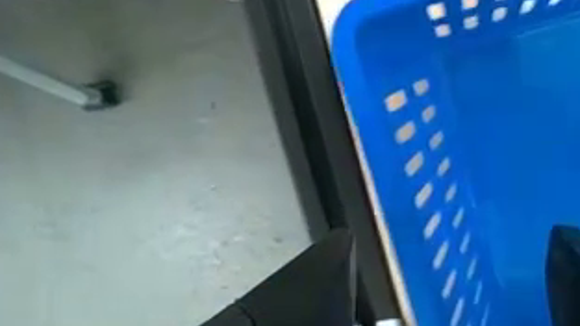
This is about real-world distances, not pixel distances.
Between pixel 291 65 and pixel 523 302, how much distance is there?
0.100 m

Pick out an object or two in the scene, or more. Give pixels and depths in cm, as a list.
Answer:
- wall [408, 223]: 11.5 cm

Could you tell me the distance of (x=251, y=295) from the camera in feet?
0.262

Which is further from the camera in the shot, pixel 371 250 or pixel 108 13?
pixel 108 13

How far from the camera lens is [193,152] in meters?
1.145

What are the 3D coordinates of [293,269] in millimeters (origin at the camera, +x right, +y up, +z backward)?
(1, -15, -88)

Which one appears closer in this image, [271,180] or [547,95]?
[547,95]

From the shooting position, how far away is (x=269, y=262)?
3.716 ft

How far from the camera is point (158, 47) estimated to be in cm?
112.9

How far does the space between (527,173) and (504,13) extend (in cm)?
4.9

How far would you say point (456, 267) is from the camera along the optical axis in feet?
0.466

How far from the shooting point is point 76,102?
118.6 cm

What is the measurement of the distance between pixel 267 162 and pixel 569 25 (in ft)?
3.114

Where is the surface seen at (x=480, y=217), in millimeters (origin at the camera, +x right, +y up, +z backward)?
(56, -16, -172)

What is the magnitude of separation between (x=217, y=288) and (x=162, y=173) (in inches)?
9.43

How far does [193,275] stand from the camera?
1190 millimetres

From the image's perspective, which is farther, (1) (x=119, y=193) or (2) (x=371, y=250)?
(1) (x=119, y=193)

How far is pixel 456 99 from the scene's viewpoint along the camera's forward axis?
16.7cm
